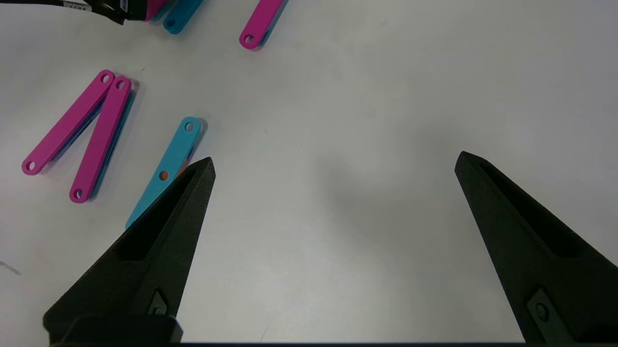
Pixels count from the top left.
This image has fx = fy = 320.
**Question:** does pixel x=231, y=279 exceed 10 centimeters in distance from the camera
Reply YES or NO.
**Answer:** YES.

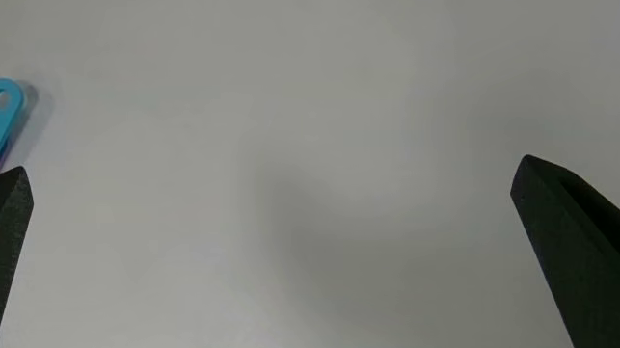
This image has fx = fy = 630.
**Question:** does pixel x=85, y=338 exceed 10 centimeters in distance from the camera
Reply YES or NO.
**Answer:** YES.

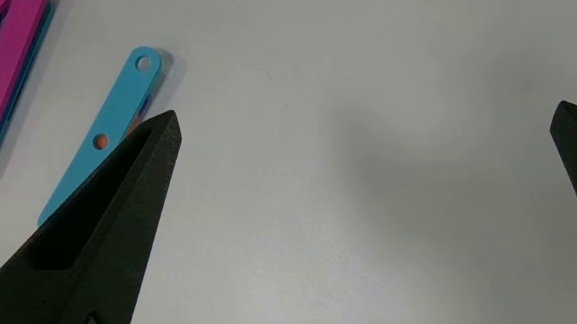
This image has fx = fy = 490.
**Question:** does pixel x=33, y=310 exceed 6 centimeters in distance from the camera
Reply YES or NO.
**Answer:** YES.

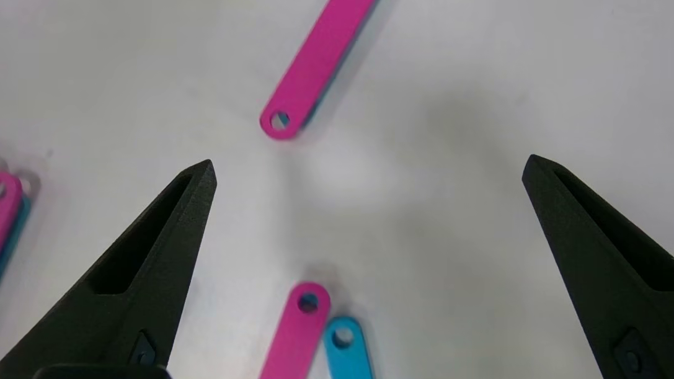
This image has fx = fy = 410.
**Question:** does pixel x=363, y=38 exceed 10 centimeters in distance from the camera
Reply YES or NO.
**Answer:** YES.

